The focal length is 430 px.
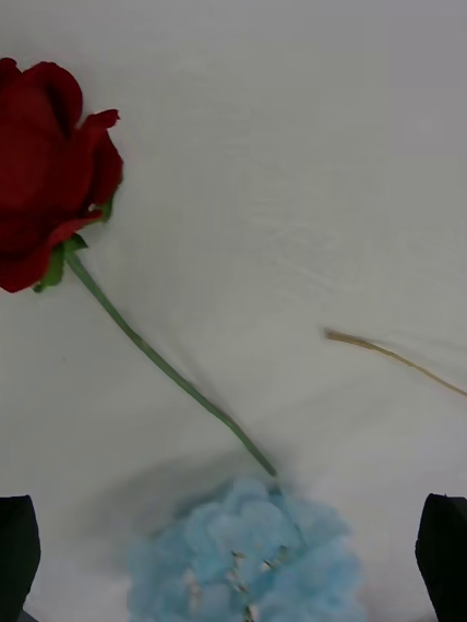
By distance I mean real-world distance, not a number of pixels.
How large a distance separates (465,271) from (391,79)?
0.143 meters

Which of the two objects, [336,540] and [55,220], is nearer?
[55,220]

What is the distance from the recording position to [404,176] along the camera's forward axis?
24.5 centimetres

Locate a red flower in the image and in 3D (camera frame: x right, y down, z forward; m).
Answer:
[36,193], at (-0.069, -0.041, 0.147)

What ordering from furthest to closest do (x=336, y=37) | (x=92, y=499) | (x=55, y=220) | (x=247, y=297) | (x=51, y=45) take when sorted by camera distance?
1. (x=92, y=499)
2. (x=247, y=297)
3. (x=336, y=37)
4. (x=51, y=45)
5. (x=55, y=220)

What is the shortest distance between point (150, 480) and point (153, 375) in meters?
0.094

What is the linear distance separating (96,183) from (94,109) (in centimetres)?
5.0

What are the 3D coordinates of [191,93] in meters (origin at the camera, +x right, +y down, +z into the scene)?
(-0.020, -0.102, 0.196)

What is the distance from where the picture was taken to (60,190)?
14.7 cm

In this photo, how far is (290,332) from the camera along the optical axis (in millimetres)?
278

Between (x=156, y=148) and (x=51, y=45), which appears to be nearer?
(x=51, y=45)

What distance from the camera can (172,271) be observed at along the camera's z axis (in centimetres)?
23.6

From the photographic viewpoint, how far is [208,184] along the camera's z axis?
0.219 metres

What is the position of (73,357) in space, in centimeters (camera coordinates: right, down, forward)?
(-9.2, 2.7, 24.6)

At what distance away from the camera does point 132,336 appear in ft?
0.819

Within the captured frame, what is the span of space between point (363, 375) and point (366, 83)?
0.639 feet

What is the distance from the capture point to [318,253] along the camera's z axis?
0.255 meters

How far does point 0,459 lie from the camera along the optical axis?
26.9 centimetres
